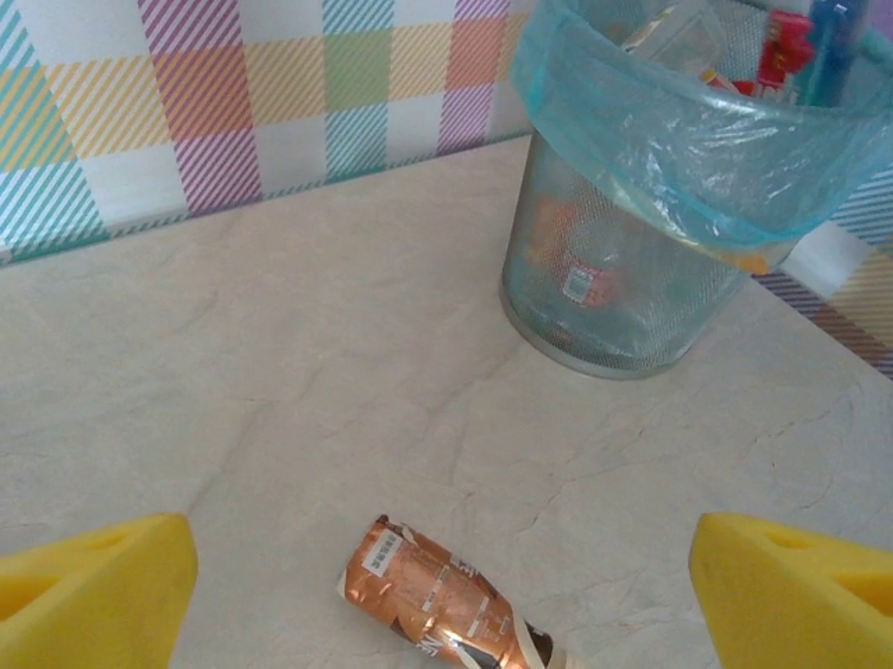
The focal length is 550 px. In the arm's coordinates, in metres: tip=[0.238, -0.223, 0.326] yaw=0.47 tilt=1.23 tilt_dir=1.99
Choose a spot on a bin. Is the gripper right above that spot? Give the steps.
Bin: at (614, 293)
Going straight down, the gripper lands: below the image
Gap right in the image ≈ 0.180 m
Gap up in the image ≈ 0.311 m
Image right, in the arm's axes = (cos(yaw), sin(yaw)) = (cos(0.47), sin(0.47)) = (0.892, 0.453)
Image up, in the arm's axes = (-sin(yaw), cos(yaw)) = (-0.453, 0.892)
Move = gap right × image right + gap up × image up = 0.180 × (0.892, 0.453) + 0.311 × (-0.453, 0.892) = (0.020, 0.359) m
New position = tip + move = (0.238, -0.223) + (0.020, 0.359) = (0.258, 0.136) m
Length of the move = √(0.020² + 0.359²) = 0.360 m
Lined up (within 0.02 m)? 0.360 ≥ 0.02, so no
